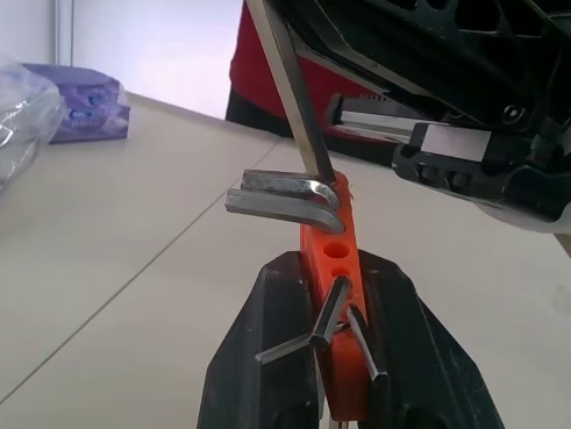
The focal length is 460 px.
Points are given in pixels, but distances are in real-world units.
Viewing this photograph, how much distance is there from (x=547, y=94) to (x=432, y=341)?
2.37 inches

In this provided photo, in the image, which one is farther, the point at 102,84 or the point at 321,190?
the point at 102,84

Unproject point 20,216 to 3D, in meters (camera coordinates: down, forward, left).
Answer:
(0.002, 0.342, 0.200)

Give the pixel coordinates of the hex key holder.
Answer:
[333, 285]

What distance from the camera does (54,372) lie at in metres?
0.223

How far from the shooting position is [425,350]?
0.213ft

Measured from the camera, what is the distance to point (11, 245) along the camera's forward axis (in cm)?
30.8

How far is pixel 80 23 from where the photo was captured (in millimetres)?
980

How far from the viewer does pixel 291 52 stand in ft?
0.263

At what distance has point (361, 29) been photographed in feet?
0.239

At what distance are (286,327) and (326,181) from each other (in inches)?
1.33

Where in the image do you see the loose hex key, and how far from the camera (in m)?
[284, 64], 0.080 m

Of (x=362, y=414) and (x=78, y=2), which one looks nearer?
(x=362, y=414)

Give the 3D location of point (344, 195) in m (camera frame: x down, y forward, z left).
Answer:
(-0.004, 0.095, -0.012)

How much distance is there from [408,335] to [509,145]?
0.170 feet

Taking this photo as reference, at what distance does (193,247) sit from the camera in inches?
14.14

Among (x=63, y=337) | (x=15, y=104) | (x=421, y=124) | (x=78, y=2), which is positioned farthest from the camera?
(x=78, y=2)

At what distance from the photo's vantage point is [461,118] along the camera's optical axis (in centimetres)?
10.4

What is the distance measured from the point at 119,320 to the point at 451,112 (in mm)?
228
